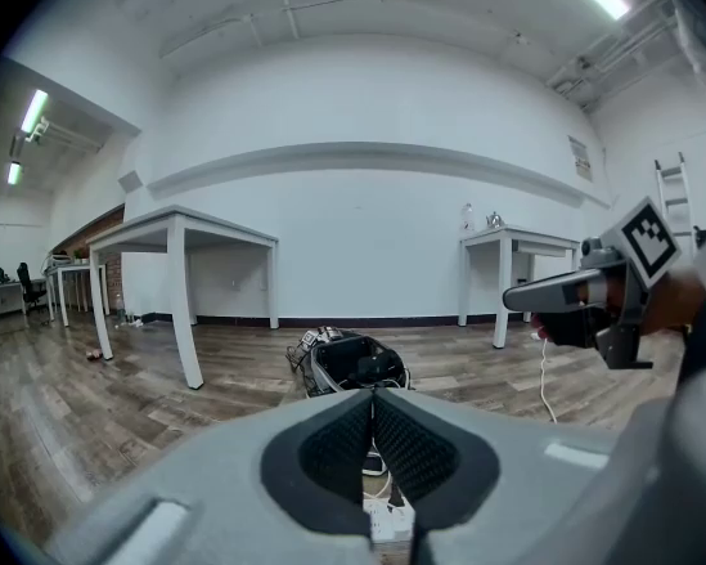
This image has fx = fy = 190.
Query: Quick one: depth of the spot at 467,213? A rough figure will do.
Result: Estimated at 147 cm.
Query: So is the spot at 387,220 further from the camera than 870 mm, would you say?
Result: yes
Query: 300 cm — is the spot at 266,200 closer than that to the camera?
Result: yes
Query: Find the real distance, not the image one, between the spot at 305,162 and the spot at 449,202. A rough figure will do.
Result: ~127 cm
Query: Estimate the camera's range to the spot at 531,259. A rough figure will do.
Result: The spot at 531,259 sits about 145 cm away.
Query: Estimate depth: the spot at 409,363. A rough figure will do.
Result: 93 cm or so.
